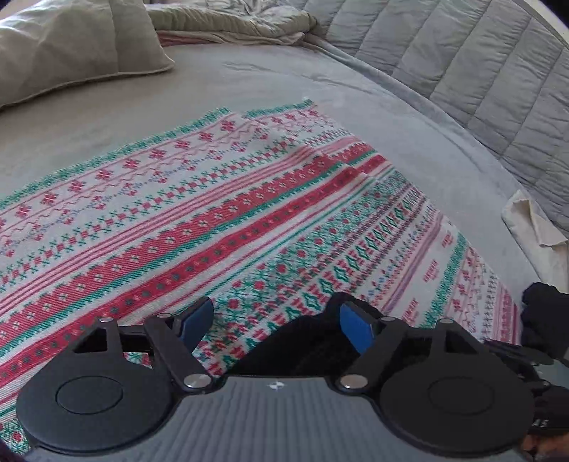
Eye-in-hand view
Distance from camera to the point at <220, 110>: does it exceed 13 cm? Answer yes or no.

Yes.

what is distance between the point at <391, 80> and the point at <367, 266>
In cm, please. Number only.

69.9

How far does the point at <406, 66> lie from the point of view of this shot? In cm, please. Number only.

58.8

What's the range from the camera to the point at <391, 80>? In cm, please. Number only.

62.0

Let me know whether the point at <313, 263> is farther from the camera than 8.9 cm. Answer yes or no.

Yes.

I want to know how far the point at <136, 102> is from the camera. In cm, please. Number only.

25.8

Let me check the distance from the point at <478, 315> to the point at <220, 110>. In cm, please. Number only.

37.1

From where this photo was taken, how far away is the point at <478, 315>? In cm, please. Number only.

21.6

